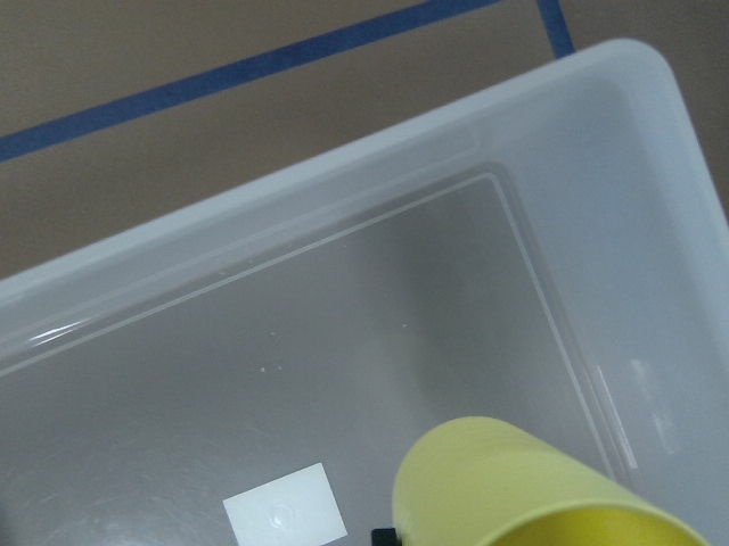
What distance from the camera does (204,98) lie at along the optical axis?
22.6 cm

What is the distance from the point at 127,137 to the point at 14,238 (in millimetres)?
62

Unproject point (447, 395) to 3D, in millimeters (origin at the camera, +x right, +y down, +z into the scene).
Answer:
(37, 54, 238)

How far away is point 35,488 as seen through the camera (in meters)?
0.22

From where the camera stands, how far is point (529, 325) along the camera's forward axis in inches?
9.49

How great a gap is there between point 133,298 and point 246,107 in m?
0.09

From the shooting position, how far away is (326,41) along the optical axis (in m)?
0.23

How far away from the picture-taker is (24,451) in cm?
21.9

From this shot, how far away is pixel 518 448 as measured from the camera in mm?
162

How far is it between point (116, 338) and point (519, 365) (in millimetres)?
176

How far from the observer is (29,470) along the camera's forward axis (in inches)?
8.65

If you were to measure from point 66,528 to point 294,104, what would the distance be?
0.20 meters

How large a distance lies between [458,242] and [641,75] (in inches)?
4.18

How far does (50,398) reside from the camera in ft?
0.72

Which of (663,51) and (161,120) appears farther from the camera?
(663,51)

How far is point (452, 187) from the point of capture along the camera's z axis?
0.24m

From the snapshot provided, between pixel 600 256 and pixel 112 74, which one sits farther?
pixel 600 256

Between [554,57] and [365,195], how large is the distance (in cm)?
10.9

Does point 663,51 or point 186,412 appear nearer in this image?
point 186,412

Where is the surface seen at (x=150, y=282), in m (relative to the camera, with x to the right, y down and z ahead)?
(-0.089, 0.003, 0.221)

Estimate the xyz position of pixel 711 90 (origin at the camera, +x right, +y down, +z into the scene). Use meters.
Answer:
(0.164, -0.088, 0.250)
